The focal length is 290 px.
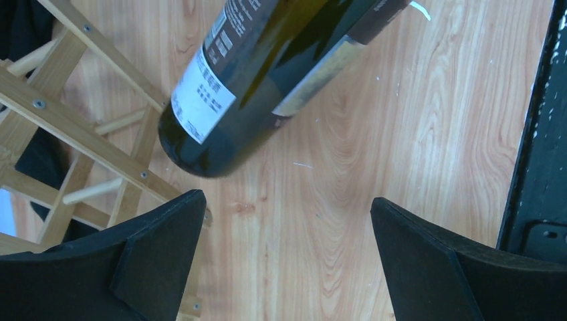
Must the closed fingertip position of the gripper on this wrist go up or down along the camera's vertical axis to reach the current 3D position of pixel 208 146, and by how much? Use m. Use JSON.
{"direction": "up", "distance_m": 0.029}

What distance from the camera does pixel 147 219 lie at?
0.336ft

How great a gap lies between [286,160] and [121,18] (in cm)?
27.5

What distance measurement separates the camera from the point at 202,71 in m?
0.166

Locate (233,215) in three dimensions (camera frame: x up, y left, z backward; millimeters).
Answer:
(-67, 71, -373)

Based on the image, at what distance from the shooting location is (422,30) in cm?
27.7

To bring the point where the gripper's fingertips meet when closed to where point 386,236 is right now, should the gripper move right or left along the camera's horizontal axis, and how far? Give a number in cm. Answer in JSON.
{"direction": "right", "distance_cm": 4.3}

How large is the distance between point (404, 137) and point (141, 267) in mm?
276

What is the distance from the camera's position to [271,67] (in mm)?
152

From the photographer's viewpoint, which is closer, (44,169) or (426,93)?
(426,93)

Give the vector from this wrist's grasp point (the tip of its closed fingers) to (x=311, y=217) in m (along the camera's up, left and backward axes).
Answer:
(-0.045, -0.029, -0.196)

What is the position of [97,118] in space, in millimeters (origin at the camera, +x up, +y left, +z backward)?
(63, 267, -399)

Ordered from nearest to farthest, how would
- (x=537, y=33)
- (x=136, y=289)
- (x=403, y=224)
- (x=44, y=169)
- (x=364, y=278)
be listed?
(x=136, y=289), (x=403, y=224), (x=537, y=33), (x=364, y=278), (x=44, y=169)

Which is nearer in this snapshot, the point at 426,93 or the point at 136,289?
the point at 136,289

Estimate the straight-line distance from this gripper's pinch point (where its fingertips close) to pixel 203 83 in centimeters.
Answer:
8.3

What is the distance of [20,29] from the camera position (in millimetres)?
358

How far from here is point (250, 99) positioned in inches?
6.47

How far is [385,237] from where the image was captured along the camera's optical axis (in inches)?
4.95

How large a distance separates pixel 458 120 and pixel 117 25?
41.5 centimetres

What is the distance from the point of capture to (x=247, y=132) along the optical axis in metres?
0.180

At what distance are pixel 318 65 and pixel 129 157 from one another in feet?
0.720

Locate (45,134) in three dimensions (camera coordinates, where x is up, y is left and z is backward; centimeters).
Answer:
(4.1, 33.9, -39.8)

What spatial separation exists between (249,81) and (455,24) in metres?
0.227

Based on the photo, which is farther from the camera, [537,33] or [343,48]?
[537,33]

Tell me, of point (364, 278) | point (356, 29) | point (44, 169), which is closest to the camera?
point (356, 29)

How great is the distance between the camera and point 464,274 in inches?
2.72

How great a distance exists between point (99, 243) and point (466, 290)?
0.096 meters
